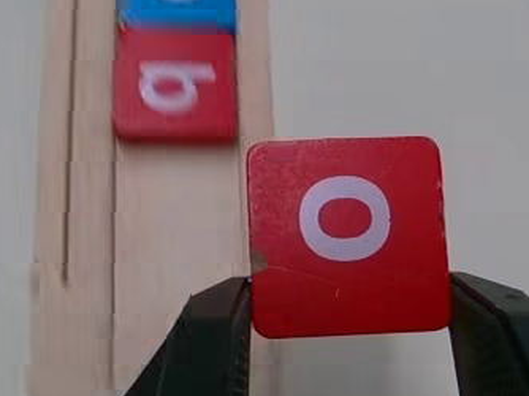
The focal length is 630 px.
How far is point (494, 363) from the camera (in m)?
0.077
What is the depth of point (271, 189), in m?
0.096
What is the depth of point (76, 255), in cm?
16.4
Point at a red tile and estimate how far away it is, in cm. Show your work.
Location: (347, 213)
Edges: (345, 140), (352, 333)
Apparent size = sqrt((352 - 345)^2 + (333 - 140)^2) = 193 px
True size ≈ 3.0 cm
Depth = focal length * true size / apparent size = 630 * 3.0 / 193 = 9.8 cm
